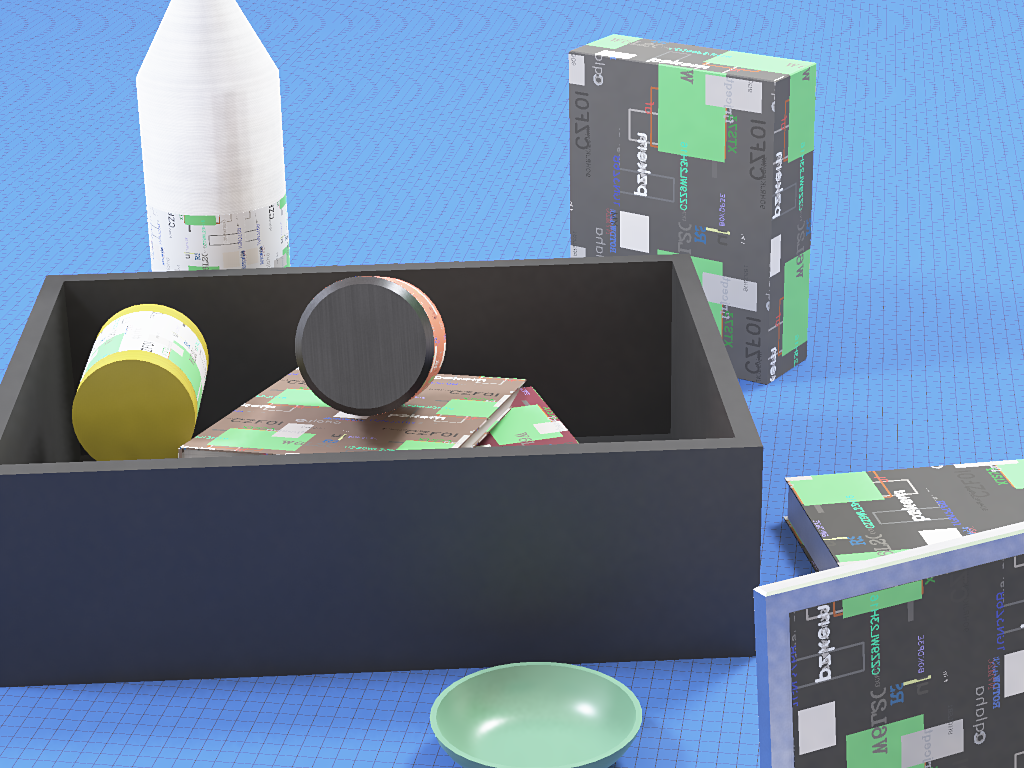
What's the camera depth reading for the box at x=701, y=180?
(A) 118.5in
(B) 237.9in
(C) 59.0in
C
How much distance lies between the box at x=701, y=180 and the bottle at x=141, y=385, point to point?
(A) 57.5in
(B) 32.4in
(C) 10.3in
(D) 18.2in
D
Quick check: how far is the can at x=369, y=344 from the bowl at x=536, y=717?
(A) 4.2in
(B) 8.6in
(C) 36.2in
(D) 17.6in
B
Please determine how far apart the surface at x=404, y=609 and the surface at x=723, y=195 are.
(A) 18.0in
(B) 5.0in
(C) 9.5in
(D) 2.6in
A
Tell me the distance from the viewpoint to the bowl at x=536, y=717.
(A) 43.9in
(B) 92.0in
A
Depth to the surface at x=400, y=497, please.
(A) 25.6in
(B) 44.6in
B
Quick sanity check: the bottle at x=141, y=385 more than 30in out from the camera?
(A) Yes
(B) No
A
